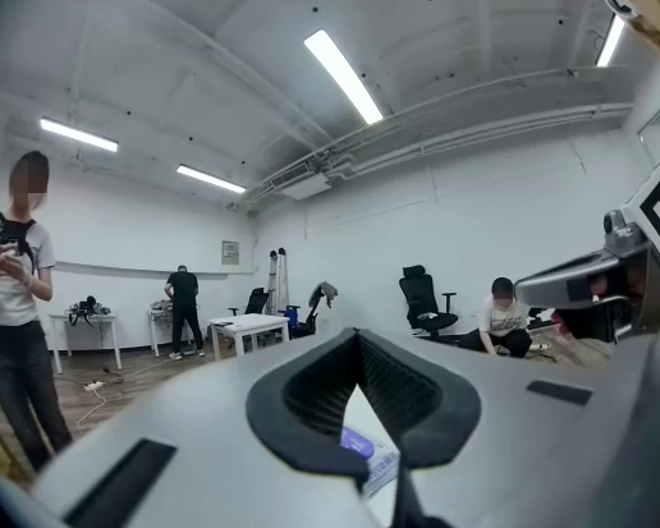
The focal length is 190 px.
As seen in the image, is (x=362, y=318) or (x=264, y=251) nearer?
(x=362, y=318)

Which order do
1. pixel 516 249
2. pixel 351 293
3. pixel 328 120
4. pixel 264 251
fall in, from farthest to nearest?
1. pixel 264 251
2. pixel 351 293
3. pixel 328 120
4. pixel 516 249

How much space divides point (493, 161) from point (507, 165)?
0.738 feet

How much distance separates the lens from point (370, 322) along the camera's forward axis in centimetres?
314.9

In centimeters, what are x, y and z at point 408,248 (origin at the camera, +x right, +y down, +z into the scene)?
(121.5, -22.3, 282.0)

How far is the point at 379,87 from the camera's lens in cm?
194.8

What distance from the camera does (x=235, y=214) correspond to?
4501 mm

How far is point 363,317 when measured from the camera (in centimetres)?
321.5

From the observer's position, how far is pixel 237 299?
445.7 cm

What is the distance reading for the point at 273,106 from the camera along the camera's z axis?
210.1cm

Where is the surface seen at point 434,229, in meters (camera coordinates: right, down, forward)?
(1.557, -0.496, 2.593)

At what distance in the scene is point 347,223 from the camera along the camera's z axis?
3.460 metres

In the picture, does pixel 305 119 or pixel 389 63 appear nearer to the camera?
pixel 389 63

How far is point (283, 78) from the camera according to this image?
1765 mm

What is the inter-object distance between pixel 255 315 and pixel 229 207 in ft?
9.947

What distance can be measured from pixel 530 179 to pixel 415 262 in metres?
2.183

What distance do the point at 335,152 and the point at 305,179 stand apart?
90.6cm
